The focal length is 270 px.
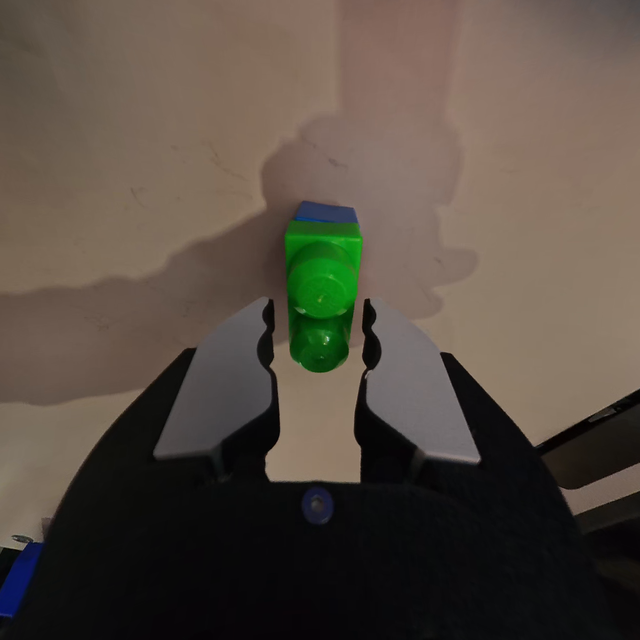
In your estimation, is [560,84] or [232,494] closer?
[232,494]

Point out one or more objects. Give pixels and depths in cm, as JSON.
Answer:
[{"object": "green block", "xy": [323, 277], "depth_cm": 8.3}]

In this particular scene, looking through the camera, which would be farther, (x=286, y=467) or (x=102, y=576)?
(x=286, y=467)

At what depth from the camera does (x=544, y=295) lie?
185 mm

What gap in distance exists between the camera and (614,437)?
10.55 inches

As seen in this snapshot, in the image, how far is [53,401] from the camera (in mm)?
267

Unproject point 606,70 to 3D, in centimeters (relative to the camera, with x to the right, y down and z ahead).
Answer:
(13.0, -11.3, 12.2)

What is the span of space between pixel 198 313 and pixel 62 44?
0.485 feet

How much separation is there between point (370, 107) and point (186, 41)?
88 mm

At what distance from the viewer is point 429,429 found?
0.221 feet

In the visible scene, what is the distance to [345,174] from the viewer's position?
0.149 meters

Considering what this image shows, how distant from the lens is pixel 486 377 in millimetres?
229

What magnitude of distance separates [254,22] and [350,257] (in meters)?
0.117

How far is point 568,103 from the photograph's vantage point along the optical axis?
12.8 cm

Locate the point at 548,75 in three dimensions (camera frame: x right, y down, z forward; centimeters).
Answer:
(10.5, -11.2, 12.3)

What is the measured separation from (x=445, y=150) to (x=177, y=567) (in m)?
0.184

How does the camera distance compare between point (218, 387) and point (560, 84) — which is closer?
point (218, 387)

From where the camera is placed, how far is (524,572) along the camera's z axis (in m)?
0.042
